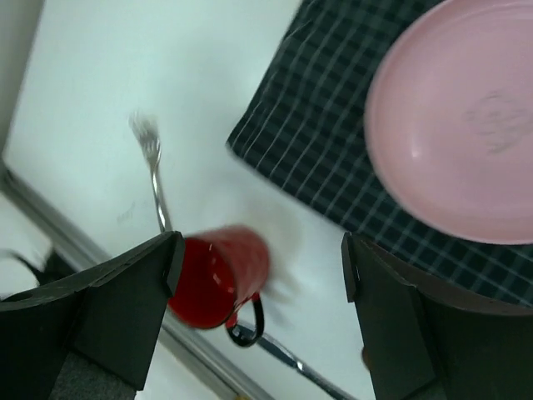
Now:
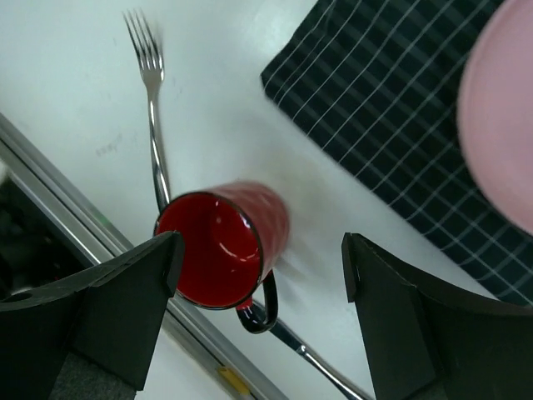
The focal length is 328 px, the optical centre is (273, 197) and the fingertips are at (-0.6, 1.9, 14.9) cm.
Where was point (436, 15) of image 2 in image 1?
[341, 80]
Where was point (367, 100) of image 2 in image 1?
[308, 149]
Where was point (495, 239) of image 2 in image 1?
[426, 241]
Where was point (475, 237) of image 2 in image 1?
[410, 242]
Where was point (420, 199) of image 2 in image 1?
[362, 217]
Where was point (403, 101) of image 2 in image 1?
[337, 143]
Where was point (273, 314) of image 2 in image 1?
[260, 331]
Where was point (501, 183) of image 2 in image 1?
[419, 195]
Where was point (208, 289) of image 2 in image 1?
[202, 313]
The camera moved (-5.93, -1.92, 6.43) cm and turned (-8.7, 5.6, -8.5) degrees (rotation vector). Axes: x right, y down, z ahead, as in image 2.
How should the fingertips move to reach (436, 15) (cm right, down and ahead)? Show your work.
Same point in image 1: (341, 80)
Lens distortion: small
With the camera's turn undone = (341, 80) rotated by (8.7, -5.6, 8.5) degrees = (333, 33)
Shift in x = 333 - 436 = -103 px
Pixels from centre = 333 - 273 = 60 px
Depth = (focal length * move right - pixels from centre * move ahead) / shift = (328 * (-5.93) - 60 * 6.43) / (-103) = (-1945.04 - 385.8) / (-103) = -2330.84 / (-103) = 22.6 cm
Right of the camera ≈ 11.3 cm
Down from the camera ≈ -12.7 cm
Offset = (right, down, depth) - fingertips = (11.3, -12.7, 22.6) - (-0.6, 1.9, 14.9) = (11.9, -14.6, 7.7) cm
Between the fingers? no
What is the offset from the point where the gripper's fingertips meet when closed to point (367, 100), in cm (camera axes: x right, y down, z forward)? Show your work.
Same point in image 1: (308, 149)
Lens distortion: small
With the camera's turn undone = (308, 149) rotated by (8.7, -5.6, 8.5) degrees = (287, 101)
Shift in x = 287 - 367 = -80 px
Pixels from centre = 287 - 273 = 14 px
Depth = (focal length * move right - pixels from centre * move ahead) / shift = (328 * (-5.93) - 14 * 6.43) / (-80) = (-1945.04 - 90.02) / (-80) = -2035.06 / (-80) = 25.4 cm
Right of the camera = (x - centre x) * depth / focal length = (367 - 273) * 25.4 / 328 = 7.3 cm
Down from the camera = (y - centre y) * depth / focal length = (100 - 197) * 25.4 / 328 = -7.5 cm
Offset = (right, down, depth) - fingertips = (7.3, -7.5, 25.4) - (-0.6, 1.9, 14.9) = (7.9, -9.4, 10.5) cm
Between the fingers? no
